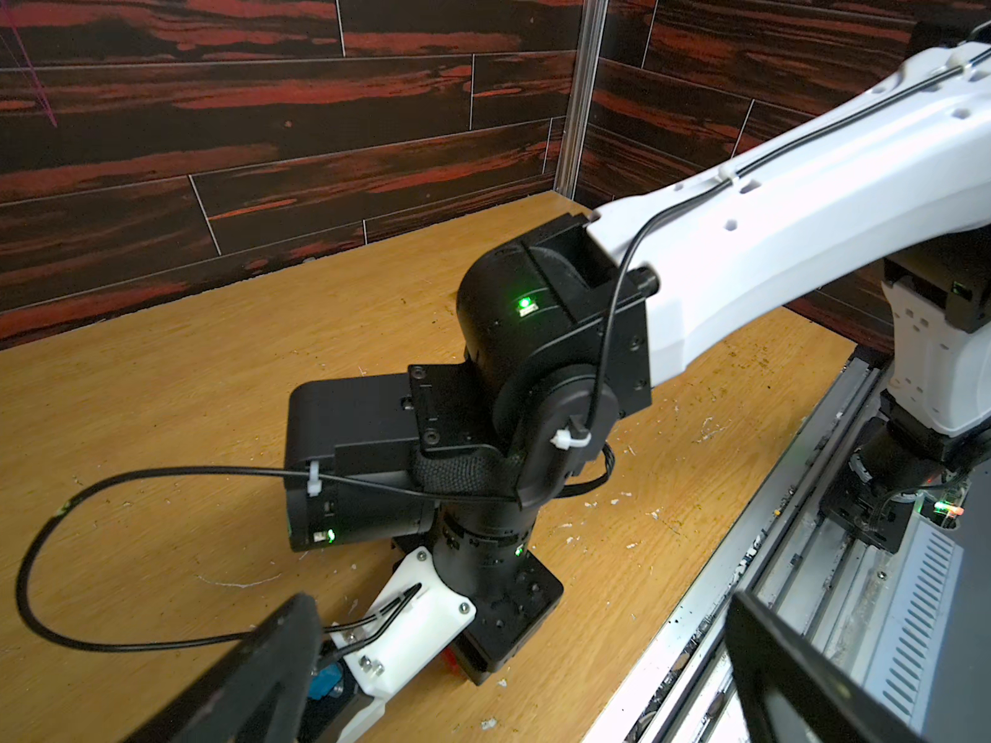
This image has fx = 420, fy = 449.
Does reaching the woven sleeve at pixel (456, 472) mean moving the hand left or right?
left

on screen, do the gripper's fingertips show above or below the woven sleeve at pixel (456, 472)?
Below.

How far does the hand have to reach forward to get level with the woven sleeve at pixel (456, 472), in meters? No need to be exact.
0.07 m forward.

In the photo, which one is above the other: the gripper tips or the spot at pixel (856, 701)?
The gripper tips.

